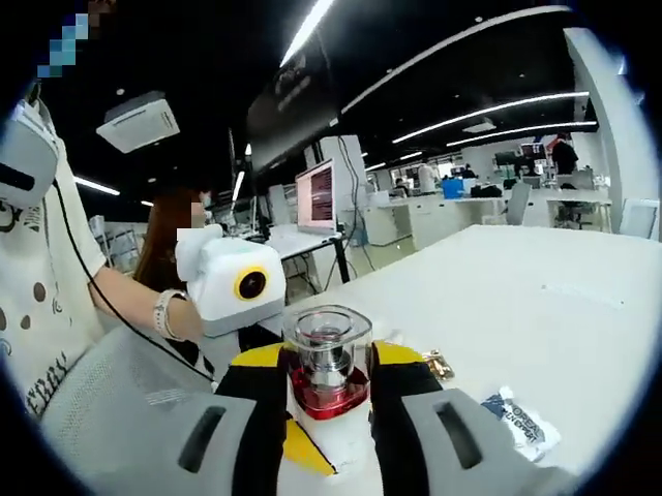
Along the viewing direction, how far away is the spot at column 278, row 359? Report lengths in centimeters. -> It's 9.1 cm away.
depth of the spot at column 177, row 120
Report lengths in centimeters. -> Depth: 210.5 cm.
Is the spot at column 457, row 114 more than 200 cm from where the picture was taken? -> yes
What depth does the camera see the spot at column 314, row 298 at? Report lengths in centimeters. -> That's 57.1 cm.
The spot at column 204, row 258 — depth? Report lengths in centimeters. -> Its depth is about 13.6 cm.
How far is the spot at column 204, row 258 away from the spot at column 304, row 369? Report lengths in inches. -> approx 4.0 in
